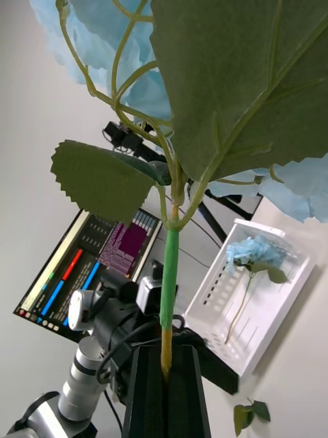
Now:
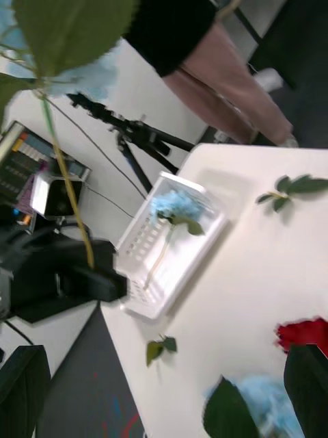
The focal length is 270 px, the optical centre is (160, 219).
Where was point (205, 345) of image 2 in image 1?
[305, 416]
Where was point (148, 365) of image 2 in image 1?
[237, 434]
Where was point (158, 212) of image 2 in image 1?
[234, 260]
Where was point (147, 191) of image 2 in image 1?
[222, 240]
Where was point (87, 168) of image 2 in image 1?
[161, 221]
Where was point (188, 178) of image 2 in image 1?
[265, 223]
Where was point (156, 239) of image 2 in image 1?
[235, 288]
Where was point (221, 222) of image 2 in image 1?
[308, 268]
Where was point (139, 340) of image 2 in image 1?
[225, 403]
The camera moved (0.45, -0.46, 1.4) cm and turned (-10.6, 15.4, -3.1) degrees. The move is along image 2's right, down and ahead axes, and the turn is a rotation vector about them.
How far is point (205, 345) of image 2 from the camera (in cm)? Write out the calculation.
Match in image 1: (305, 416)
Lens distortion: small
Corrected for the turn = (305, 416) rotated by (10.6, -15.4, 3.1) degrees = (205, 339)
Disparity in y = 339 - 345 = -6 px, too small to triangulate
Depth ≈ 57.2 cm
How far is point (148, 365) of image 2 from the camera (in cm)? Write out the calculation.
Match in image 1: (237, 434)
Lens distortion: small
Corrected for the turn = (237, 434) rotated by (10.6, -15.4, 3.1) degrees = (149, 359)
Disparity in y = 359 - 365 = -6 px, too small to triangulate
Depth ≈ 62.1 cm
